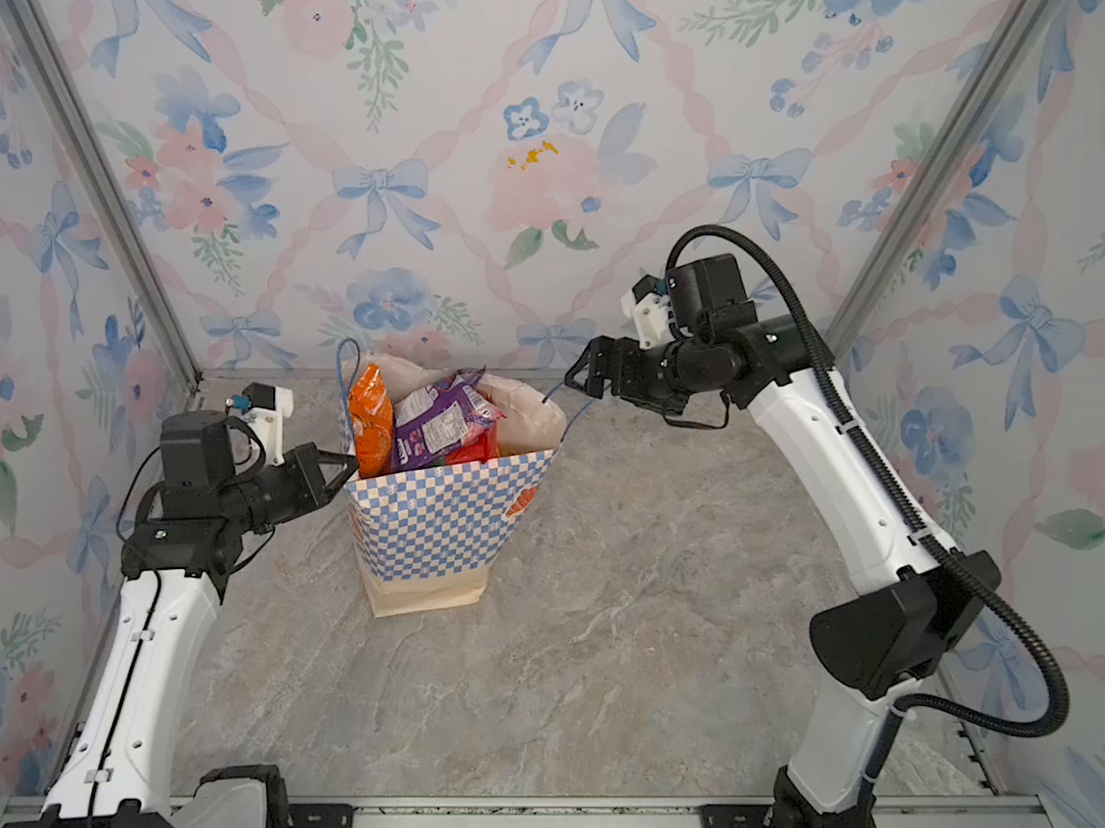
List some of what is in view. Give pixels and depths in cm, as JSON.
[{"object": "red fruit candy bag", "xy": [487, 443], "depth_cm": 79.9}, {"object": "purple small snack packet", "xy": [431, 421], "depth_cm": 84.1}, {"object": "blue checkered paper bag", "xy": [429, 537], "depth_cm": 81.2}, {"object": "orange chip snack packet", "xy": [373, 410], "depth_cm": 83.9}]
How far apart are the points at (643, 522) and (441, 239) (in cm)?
55.5
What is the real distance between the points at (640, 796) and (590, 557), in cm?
32.6
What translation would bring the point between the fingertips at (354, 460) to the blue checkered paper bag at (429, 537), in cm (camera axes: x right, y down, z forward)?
8.5, 9.7, 5.0
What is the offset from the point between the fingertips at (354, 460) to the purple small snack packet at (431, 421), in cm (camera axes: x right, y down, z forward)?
8.6, -4.8, 8.0
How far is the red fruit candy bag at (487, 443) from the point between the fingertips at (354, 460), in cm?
16.2
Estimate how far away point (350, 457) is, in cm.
75.2
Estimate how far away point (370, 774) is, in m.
0.802
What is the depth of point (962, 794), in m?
0.795
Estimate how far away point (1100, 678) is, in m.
0.704
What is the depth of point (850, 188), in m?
0.997
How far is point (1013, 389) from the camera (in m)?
0.827
